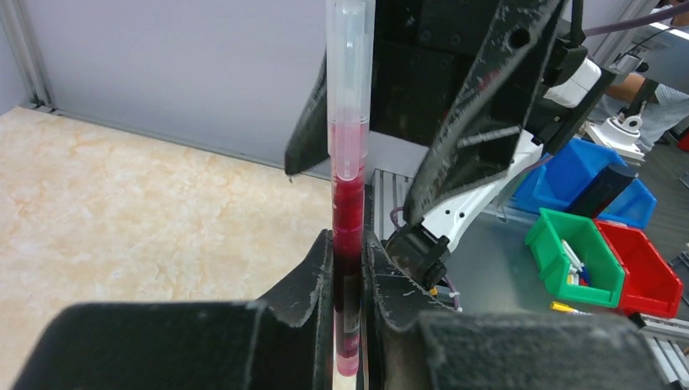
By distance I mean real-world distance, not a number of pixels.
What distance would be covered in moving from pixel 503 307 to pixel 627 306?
25.1 cm

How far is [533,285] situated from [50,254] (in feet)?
2.623

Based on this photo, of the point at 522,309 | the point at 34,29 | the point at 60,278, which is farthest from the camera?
the point at 34,29

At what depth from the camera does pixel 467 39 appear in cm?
16.8

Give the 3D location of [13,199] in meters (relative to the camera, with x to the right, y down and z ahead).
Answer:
(-0.509, 0.006, 0.558)

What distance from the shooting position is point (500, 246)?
752 mm

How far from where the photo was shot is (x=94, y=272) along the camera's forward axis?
0.506 meters

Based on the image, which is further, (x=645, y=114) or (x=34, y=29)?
(x=645, y=114)

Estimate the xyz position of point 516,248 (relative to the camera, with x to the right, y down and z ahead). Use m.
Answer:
(0.361, 0.113, 0.757)

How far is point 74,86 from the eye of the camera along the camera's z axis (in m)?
0.754

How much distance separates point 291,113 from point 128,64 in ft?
1.085

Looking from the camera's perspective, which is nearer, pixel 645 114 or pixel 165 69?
pixel 165 69

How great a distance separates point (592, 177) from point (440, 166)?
0.879 meters

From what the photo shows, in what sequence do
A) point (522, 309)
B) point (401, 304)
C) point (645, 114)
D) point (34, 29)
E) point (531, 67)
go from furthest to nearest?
point (645, 114) > point (34, 29) > point (522, 309) > point (531, 67) > point (401, 304)

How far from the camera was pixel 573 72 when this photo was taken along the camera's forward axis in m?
0.285

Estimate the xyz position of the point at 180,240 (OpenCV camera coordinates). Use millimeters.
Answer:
(-260, 72, 579)

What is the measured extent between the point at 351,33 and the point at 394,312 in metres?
0.063

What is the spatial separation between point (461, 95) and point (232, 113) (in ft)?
2.316

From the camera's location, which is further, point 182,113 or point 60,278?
point 182,113

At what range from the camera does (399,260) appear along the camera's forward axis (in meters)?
0.508

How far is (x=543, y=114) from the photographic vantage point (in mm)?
459

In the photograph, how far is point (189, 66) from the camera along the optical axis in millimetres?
709

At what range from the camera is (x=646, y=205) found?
845mm
